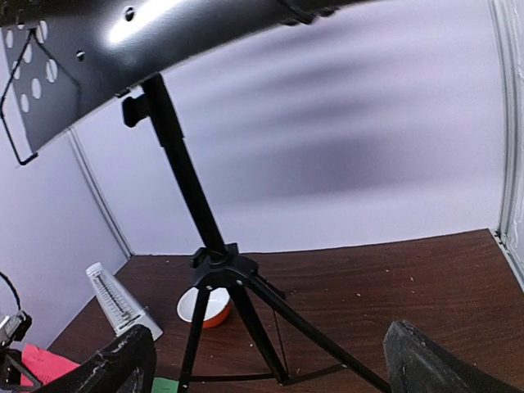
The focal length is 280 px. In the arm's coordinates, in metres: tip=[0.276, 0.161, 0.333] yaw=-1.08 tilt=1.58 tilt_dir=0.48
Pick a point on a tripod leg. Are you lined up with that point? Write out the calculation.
Tripod leg: pixel (199, 313)
Spot straight below the gripper: below the picture
Gap right in the picture ≈ -0.101 m
Gap up in the picture ≈ 0.130 m
Picture right, in the arm's axes = (cos(yaw), sin(yaw)) = (cos(-1.08), sin(-1.08)) = (0.471, -0.882)
Picture up, in the arm's axes = (-sin(yaw), cos(yaw)) = (0.882, 0.471)
Move = gap right × picture right + gap up × picture up = -0.101 × (0.471, -0.882) + 0.130 × (0.882, 0.471) = (0.067, 0.150) m
New position = tip + move = (0.276, 0.161) + (0.067, 0.150) = (0.343, 0.311) m
Distance to move = √(0.067² + 0.150²) = 0.164 m
Lined up (within 0.02 m)? 0.164 ≥ 0.02, so no
